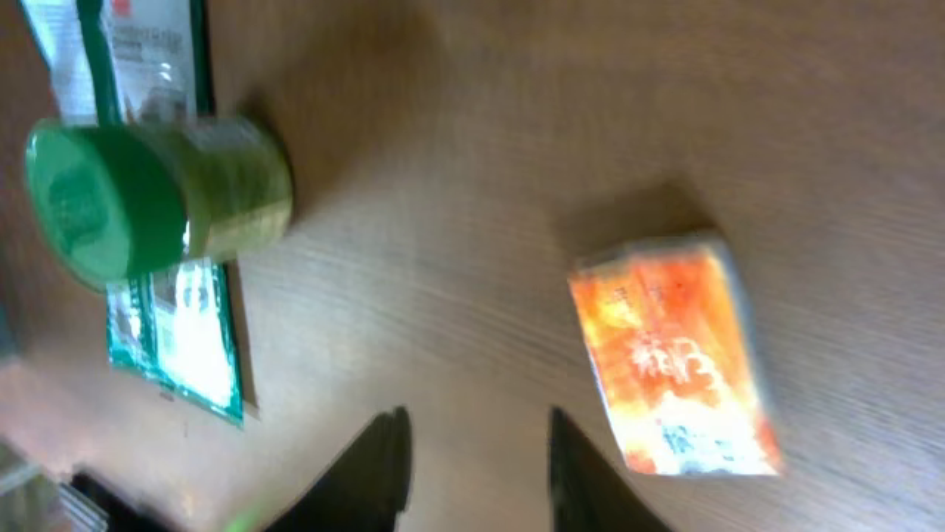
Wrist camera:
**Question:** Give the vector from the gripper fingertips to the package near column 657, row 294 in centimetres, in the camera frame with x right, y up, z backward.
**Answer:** (5.8, 2.6, -5.2)

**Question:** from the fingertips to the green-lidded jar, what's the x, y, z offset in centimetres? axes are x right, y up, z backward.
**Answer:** (-11.6, 6.1, -8.4)

